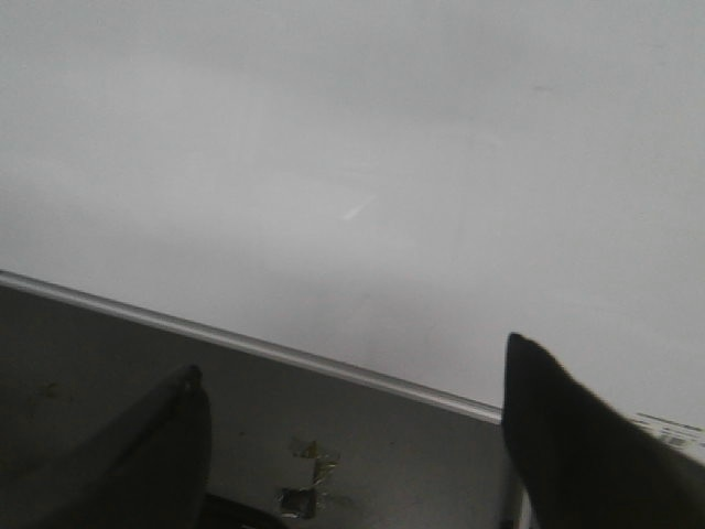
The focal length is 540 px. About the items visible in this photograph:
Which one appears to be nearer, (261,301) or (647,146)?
(647,146)

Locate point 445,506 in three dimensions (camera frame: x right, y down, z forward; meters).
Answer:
(0.182, 0.481, 1.032)

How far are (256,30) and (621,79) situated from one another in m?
0.184

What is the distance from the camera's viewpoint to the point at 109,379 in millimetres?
1101

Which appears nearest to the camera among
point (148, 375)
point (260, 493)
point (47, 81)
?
point (47, 81)

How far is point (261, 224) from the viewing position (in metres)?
0.364

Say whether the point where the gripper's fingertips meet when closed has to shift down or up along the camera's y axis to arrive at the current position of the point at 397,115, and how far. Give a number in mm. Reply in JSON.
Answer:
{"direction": "up", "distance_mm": 106}

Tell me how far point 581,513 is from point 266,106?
0.891ft

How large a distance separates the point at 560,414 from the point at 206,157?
11.58 inches

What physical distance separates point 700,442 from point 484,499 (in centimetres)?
74.0

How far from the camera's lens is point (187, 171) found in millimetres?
351

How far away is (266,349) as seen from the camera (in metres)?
0.435

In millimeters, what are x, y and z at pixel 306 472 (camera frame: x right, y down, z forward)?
(-81, 423, 1048)

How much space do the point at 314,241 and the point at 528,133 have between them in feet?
0.493

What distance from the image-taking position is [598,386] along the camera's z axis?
1.253 feet

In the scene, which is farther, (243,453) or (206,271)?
(243,453)

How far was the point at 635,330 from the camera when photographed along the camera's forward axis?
344mm

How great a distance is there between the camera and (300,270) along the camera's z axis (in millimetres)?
380

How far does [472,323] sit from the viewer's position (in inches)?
14.70

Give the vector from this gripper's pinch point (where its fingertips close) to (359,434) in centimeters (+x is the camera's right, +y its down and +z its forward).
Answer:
(1.8, 32.8, 95.5)

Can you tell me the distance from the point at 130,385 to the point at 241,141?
3.012ft

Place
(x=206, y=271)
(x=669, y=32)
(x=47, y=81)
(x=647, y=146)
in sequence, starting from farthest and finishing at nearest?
1. (x=206, y=271)
2. (x=47, y=81)
3. (x=647, y=146)
4. (x=669, y=32)

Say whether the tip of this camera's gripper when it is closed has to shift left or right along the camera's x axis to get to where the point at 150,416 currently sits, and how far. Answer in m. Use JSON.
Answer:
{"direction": "left", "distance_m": 0.035}

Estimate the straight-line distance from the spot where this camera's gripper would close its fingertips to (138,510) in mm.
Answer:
50

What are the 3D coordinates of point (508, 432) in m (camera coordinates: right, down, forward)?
(0.033, 0.038, 0.114)

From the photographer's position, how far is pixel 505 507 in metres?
1.033
